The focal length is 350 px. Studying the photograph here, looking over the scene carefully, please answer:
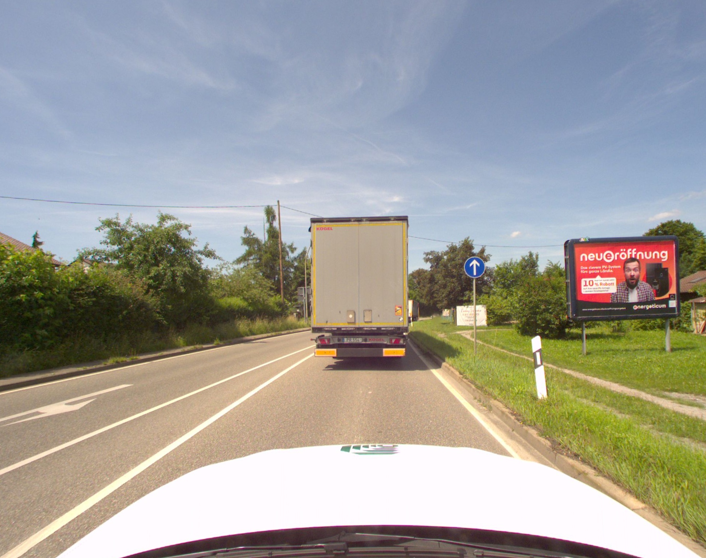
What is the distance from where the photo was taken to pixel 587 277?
475 inches

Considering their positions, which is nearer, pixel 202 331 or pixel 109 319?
pixel 109 319

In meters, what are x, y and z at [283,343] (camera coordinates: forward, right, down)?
(17.57, -3.48, 3.24)

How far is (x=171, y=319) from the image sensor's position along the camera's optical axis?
54.8 ft

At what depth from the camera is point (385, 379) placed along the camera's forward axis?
780 cm

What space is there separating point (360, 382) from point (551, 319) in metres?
13.2

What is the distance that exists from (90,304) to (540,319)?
19.0 metres

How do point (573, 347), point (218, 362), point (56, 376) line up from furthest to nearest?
1. point (573, 347)
2. point (218, 362)
3. point (56, 376)

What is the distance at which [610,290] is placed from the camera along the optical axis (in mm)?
11971

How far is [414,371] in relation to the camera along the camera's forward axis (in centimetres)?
892

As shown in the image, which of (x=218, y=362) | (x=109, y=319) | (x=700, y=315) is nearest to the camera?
(x=218, y=362)

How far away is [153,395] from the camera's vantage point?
6.69 meters

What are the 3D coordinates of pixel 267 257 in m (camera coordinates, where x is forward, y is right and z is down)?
(38.49, -9.10, -2.20)

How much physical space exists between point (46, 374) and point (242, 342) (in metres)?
9.64

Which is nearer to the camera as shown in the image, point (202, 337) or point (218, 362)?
point (218, 362)

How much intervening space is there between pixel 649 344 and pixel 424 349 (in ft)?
32.5

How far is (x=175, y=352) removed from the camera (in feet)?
43.7

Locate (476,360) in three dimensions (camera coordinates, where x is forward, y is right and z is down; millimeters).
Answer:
(8426, 3025, 1978)

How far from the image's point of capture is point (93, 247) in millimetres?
16853

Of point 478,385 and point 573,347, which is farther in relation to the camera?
point 573,347

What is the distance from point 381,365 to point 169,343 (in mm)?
10566

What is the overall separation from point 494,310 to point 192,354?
23651 mm

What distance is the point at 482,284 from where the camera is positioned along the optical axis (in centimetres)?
3651
